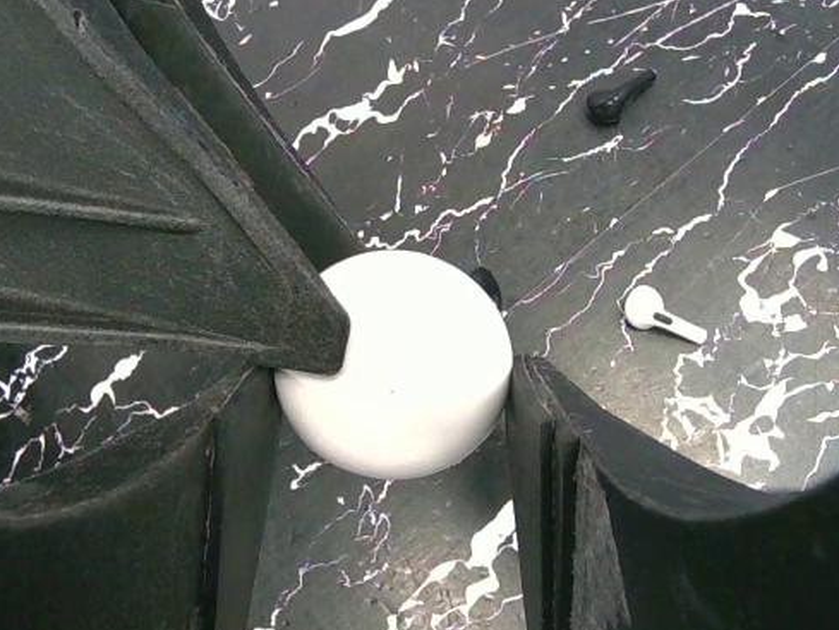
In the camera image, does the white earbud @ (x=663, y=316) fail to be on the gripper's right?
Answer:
No.
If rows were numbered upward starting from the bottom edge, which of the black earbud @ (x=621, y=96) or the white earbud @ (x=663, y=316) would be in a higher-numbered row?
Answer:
The black earbud.
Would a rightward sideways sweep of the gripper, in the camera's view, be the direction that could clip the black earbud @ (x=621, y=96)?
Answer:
Yes.
